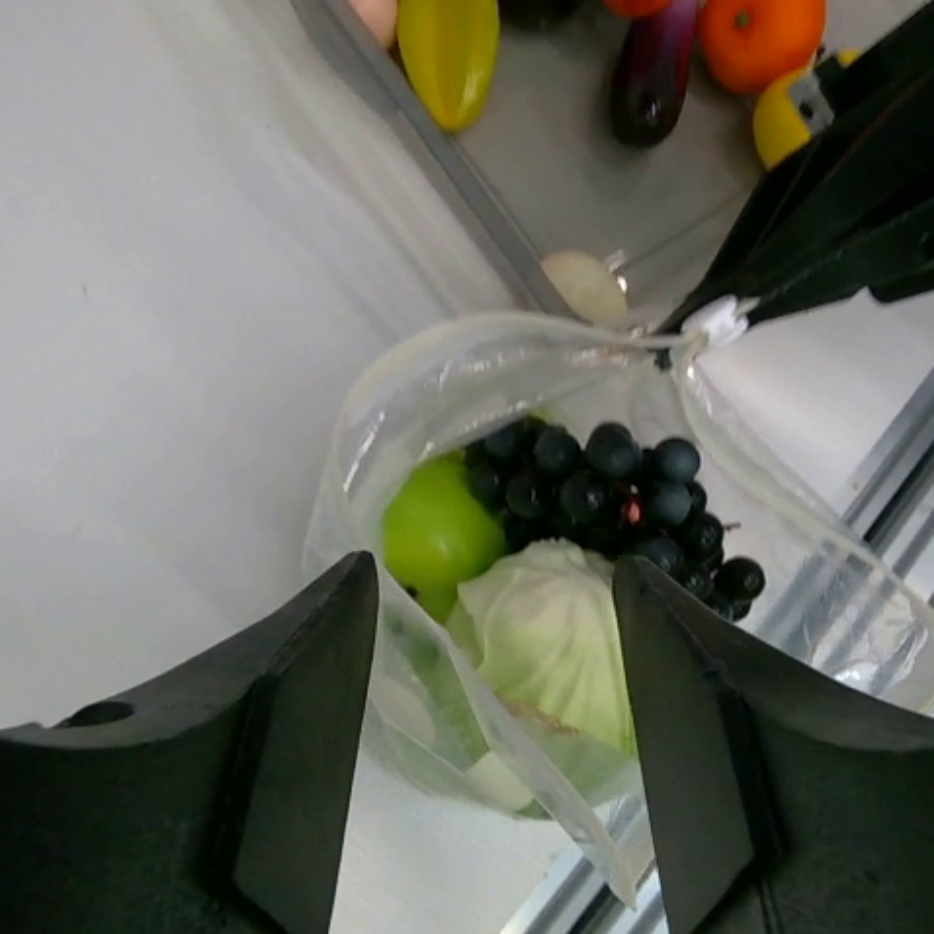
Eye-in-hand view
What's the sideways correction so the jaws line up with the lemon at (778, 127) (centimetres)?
16.0 cm right
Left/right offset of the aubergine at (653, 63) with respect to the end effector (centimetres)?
8.4 cm right
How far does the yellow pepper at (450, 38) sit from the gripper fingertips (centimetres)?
38.8 cm
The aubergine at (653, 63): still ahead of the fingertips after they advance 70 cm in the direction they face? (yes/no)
no
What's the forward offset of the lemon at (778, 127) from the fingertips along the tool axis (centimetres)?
37.2 cm
